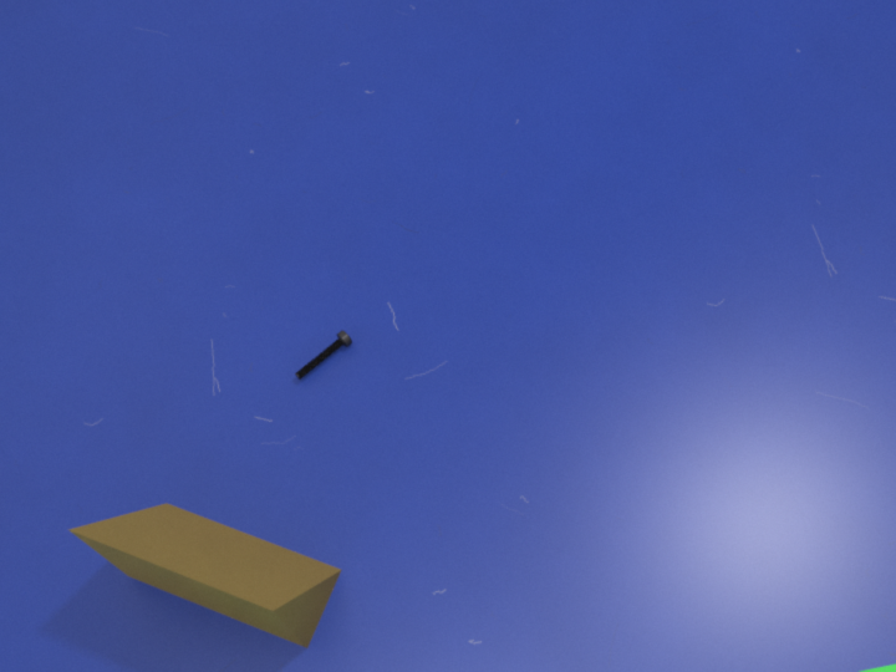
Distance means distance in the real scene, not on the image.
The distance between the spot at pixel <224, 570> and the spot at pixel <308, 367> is 8 cm.
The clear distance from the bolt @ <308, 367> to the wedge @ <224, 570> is 5 cm.
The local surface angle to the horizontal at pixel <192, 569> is 63°.
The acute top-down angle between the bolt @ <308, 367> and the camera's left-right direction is 42°.
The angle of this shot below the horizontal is 62°.
